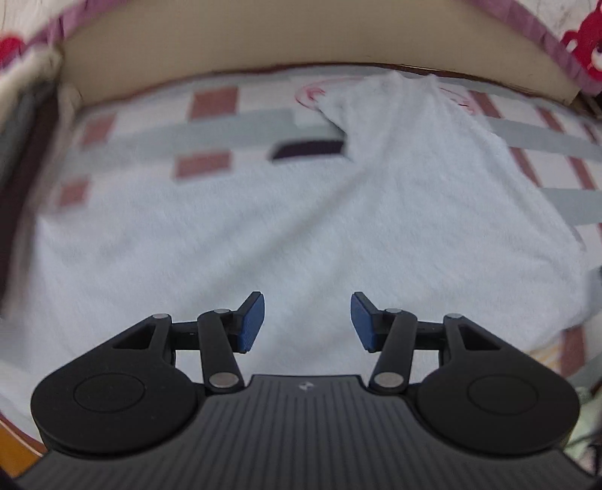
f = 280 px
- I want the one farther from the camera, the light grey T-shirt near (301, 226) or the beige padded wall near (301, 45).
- I'd go with the beige padded wall.
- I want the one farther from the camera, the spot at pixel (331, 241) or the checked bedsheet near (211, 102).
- I'd go with the checked bedsheet near (211, 102).
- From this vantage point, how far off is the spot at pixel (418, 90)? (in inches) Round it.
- I'd say 13 inches.
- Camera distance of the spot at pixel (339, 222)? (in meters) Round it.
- About 0.26 meters.
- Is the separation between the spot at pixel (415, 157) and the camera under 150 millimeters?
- Nope.
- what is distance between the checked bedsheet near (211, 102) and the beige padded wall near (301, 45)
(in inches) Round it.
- Approximately 6 inches.
